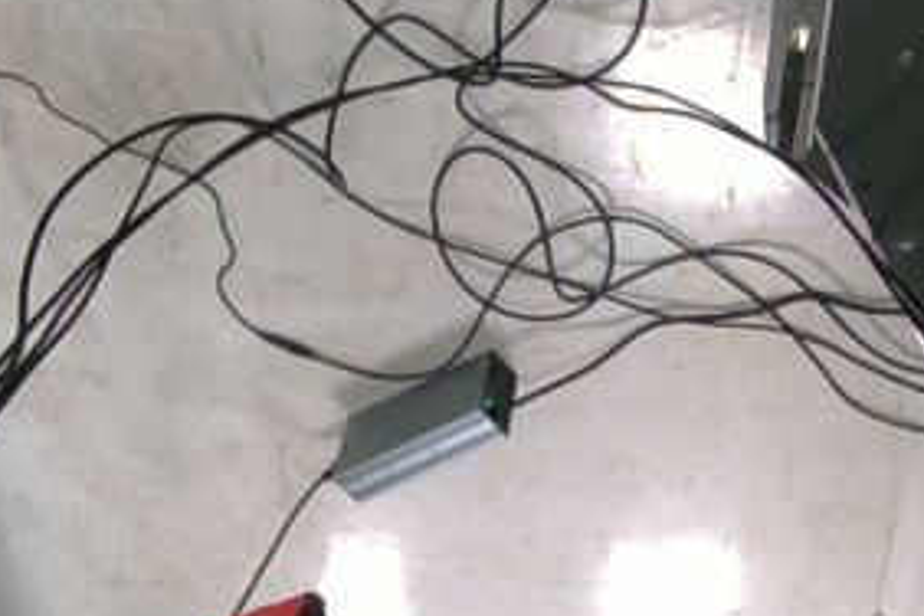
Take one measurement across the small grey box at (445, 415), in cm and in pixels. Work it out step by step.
Physical size ≈ 21.8 cm
Opposite edges: (335, 466), (517, 383)
Size in the image = sqrt((517 - 335)^2 + (466 - 383)^2) = 200 px
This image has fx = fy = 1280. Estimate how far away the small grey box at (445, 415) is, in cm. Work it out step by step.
Distance from the camera = focal length * physical size / size in the image = 1280 * 21.8 / 200 = 139.5 cm
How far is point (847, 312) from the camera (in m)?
1.352
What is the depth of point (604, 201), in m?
1.272
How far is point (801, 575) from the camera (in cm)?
162.0
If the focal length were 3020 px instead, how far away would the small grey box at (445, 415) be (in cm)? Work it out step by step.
Distance from the camera = focal length * physical size / size in the image = 3020 * 21.8 / 200 = 329.2 cm
